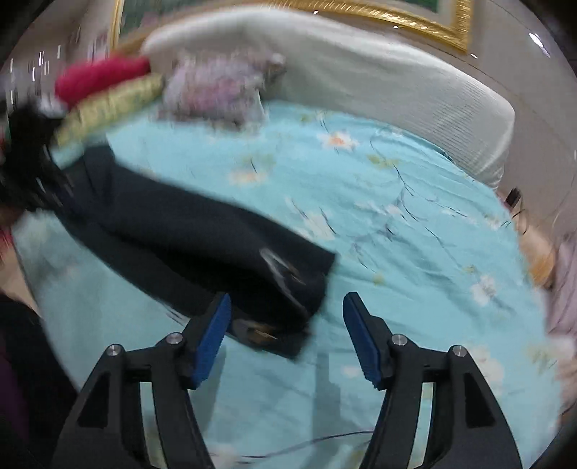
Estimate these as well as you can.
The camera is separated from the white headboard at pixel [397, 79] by 43.0cm.
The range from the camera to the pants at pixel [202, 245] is 17.3cm.
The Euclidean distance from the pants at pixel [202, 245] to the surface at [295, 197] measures 16.7cm.
